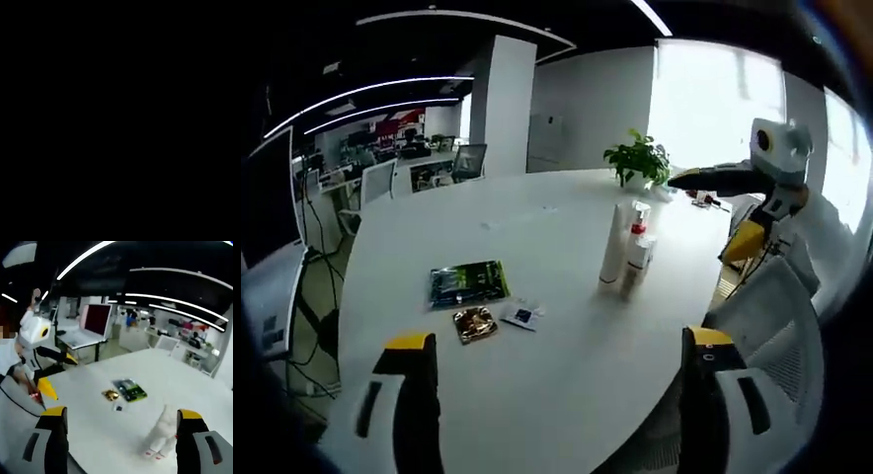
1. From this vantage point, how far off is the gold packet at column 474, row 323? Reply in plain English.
About 288 millimetres from the camera.
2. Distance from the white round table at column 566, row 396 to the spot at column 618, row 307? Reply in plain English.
191 millimetres
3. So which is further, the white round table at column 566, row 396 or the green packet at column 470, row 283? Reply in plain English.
The green packet is further away.
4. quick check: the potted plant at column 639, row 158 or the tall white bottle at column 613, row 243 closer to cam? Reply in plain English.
It looks like the tall white bottle is nearer.
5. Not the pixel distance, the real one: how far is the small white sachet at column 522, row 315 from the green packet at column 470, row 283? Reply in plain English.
About 131 millimetres apart.
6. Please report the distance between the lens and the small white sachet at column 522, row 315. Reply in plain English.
318 millimetres, roughly.
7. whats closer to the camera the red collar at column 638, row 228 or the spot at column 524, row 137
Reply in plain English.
The closer one is the red collar at column 638, row 228.
